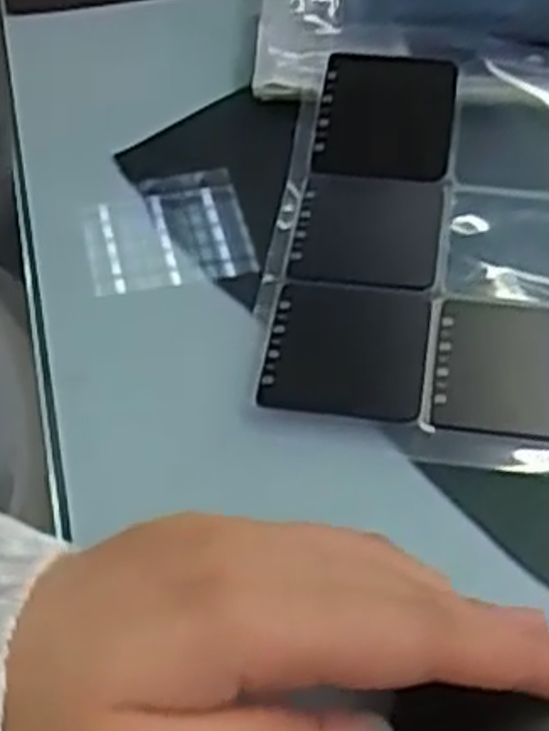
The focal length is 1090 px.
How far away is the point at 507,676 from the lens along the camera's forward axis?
227 mm

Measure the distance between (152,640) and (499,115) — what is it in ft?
0.933

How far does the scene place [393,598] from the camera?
0.231 m

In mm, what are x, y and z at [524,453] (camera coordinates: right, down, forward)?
(72, 26, 313)

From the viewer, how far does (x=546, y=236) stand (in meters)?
0.391

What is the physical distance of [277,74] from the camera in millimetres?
436

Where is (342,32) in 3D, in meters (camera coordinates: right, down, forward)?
(0.027, -0.130, 0.448)

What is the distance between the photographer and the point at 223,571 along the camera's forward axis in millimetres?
221

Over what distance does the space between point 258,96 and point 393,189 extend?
0.074m

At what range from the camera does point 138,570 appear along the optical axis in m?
0.227

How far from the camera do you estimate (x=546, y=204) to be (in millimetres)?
398

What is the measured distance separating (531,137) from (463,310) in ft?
0.306

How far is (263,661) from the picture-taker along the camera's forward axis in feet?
0.699

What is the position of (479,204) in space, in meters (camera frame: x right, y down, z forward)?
(0.073, -0.056, 0.400)

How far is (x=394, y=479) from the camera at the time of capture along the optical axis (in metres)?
0.310
